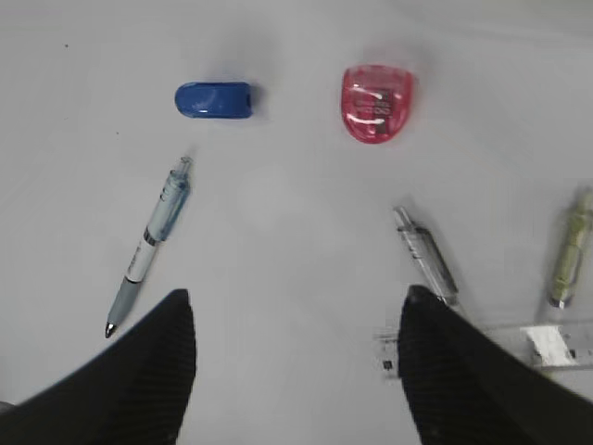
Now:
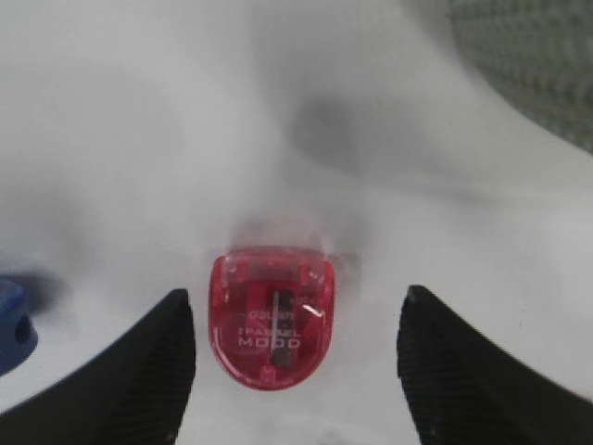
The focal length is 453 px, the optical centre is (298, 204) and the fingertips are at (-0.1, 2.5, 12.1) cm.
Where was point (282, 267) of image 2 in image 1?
[383, 72]
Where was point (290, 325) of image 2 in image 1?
[385, 106]
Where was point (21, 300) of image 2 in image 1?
[248, 86]
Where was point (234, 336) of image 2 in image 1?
[354, 109]
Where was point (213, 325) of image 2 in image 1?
[343, 103]
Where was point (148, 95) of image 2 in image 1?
out of view
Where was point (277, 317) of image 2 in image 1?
[378, 100]
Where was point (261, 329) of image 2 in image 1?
[369, 107]
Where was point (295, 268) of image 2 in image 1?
[390, 73]
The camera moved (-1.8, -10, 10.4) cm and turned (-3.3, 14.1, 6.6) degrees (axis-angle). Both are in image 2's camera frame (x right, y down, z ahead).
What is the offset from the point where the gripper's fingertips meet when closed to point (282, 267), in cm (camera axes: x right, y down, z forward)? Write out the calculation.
In image 1: (383, 72)
Lens distortion: small
Corrected for the turn = (383, 72) rotated by (3.3, -14.1, -6.6) degrees = (254, 42)
Parallax in y = 42 − 267 = -225 px
Pixels from centre = 42 − 204 = -162 px
Depth = (focal length × move down − pixels from centre × move ahead) ÷ parallax = (453 × (-10) − (-162) × 10.4) ÷ (-225) = (-4530 − (-1684.8)) ÷ (-225) = -2845.2 ÷ (-225) = 12.6 cm
Right of the camera = (x − centre x) × depth ÷ focal length = (282 − 298) × 12.6 ÷ 453 = -0.4 cm
Down from the camera = (y − centre y) × depth ÷ focal length = (267 − 204) × 12.6 ÷ 453 = 1.8 cm
From the fingertips = (right, down, depth) − fingertips = (-0.4, 1.8, 12.6) − (-0.1, 2.5, 12.1) = (-0.3, -0.7, 0.5) cm
Would the fingertips close on that exact spot? maybe
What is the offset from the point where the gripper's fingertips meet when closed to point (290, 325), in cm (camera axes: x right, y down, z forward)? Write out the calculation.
In image 1: (385, 106)
Lens distortion: small
Corrected for the turn = (385, 106) rotated by (3.3, -14.1, -6.6) degrees = (260, 77)
Parallax in y = 77 − 325 = -248 px
Pixels from centre = 77 − 204 = -127 px
Depth = (focal length × move down − pixels from centre × move ahead) ÷ parallax = (453 × (-10) − (-127) × 10.4) ÷ (-248) = (-4530 − (-1320.8)) ÷ (-248) = -3209.2 ÷ (-248) = 12.9 cm
Right of the camera = (x − centre x) × depth ÷ focal length = (290 − 298) × 12.9 ÷ 453 = -0.2 cm
Down from the camera = (y − centre y) × depth ÷ focal length = (325 − 204) × 12.9 ÷ 453 = 3.4 cm
From the fingertips = (right, down, depth) − fingertips = (-0.2, 3.4, 12.9) − (-0.1, 2.5, 12.1) = (-0.1, 0.9, 0.8) cm
Would the fingertips close on that exact spot? maybe
